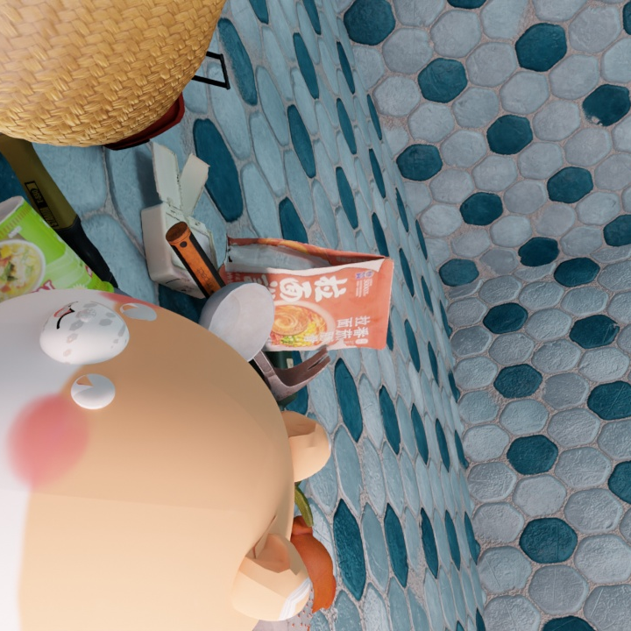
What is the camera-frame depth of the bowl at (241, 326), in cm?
94.4
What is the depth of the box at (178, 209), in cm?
102.1
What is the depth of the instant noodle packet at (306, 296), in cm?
106.4
